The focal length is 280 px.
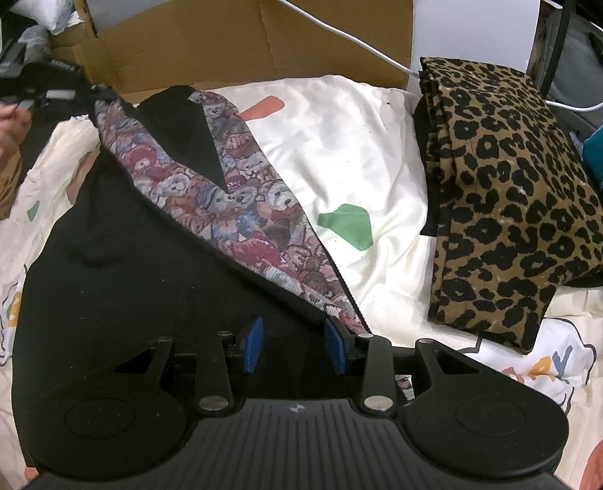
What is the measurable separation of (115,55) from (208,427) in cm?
86.5

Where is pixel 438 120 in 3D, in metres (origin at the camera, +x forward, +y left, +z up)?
(0.213, -0.129, 0.124)

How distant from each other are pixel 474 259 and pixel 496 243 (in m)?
0.025

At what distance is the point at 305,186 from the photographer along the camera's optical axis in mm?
268

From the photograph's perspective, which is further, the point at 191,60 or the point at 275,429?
the point at 191,60

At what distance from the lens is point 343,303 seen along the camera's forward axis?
0.170 metres

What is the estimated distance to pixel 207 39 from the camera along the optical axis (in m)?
0.414

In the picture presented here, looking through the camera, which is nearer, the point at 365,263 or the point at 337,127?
the point at 365,263

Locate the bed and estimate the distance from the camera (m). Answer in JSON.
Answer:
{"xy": [339, 151], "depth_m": 0.289}

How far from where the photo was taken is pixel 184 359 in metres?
0.079

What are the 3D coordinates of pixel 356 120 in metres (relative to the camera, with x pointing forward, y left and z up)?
(0.315, -0.072, 0.167)

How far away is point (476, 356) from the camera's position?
0.159 metres

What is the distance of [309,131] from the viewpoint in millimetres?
319

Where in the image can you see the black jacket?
(124, 271)

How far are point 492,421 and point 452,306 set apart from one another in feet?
0.423

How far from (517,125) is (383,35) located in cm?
25.5

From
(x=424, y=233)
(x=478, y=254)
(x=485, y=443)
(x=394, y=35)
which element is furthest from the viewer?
(x=394, y=35)

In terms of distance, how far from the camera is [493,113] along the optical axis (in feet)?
0.627

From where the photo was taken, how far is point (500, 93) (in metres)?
0.212
